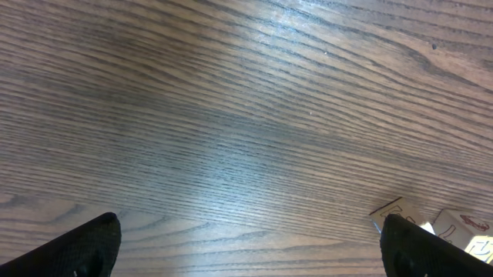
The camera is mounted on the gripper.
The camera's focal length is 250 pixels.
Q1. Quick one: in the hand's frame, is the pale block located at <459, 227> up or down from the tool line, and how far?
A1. down 7.7 cm

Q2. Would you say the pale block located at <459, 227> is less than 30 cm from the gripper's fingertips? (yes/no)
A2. yes

